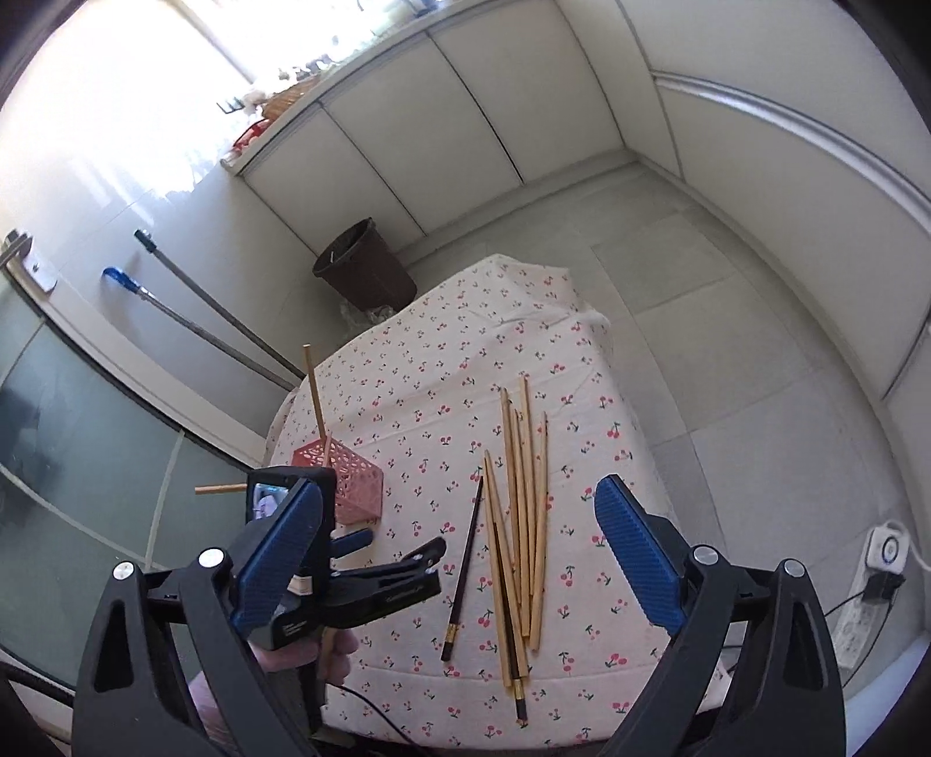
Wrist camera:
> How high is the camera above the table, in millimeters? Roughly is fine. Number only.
316
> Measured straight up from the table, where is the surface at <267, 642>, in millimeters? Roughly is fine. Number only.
202
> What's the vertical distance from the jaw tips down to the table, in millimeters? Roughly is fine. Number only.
208
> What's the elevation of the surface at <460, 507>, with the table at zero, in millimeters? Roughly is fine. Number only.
0
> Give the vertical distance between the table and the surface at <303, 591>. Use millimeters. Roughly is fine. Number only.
185
